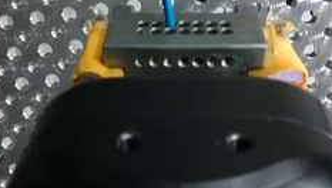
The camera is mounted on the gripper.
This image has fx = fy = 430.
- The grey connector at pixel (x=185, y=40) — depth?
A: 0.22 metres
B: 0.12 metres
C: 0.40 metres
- B
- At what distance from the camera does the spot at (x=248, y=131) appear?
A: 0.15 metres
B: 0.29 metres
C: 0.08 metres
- C
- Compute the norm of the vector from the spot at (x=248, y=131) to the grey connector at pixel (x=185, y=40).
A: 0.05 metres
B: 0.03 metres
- A
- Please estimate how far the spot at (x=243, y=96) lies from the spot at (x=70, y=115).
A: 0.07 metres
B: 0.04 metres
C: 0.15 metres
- B
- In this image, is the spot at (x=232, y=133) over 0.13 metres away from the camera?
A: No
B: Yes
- A
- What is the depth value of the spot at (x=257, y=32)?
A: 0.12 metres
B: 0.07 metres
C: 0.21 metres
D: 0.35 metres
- A
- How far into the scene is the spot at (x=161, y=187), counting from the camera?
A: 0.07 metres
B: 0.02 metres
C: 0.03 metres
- A
